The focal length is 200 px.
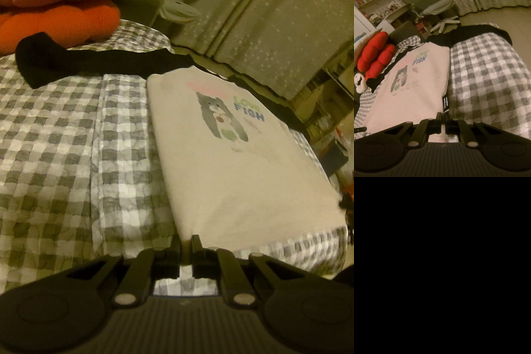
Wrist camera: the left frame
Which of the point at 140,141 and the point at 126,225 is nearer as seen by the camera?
the point at 126,225

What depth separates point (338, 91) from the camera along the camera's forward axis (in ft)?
5.357

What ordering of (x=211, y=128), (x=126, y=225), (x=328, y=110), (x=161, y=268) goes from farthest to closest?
(x=328, y=110) > (x=211, y=128) > (x=126, y=225) > (x=161, y=268)

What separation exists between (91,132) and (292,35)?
2.144 m

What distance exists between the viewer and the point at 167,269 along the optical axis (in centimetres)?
8.9

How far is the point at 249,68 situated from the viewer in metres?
1.767

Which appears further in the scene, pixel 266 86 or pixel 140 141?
pixel 266 86

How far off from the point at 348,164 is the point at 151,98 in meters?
2.085

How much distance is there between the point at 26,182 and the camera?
0.591 ft

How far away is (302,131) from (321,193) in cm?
30.2

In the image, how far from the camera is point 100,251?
16.9cm

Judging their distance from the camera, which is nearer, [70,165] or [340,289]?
[340,289]

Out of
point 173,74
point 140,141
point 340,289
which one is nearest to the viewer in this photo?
point 340,289

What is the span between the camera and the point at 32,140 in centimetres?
20.5

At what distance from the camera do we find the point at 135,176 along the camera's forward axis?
22.5 centimetres

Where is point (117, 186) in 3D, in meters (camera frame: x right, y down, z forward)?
(-0.063, 0.010, 0.210)

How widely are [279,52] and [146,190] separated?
212.4 cm

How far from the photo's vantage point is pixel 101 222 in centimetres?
18.3

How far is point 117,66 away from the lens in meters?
0.325

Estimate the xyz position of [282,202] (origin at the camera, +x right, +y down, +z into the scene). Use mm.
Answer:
(153, 36, 269)

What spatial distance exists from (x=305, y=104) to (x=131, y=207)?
2438mm

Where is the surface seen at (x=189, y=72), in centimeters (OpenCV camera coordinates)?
(2.6, -22.6, 40.2)
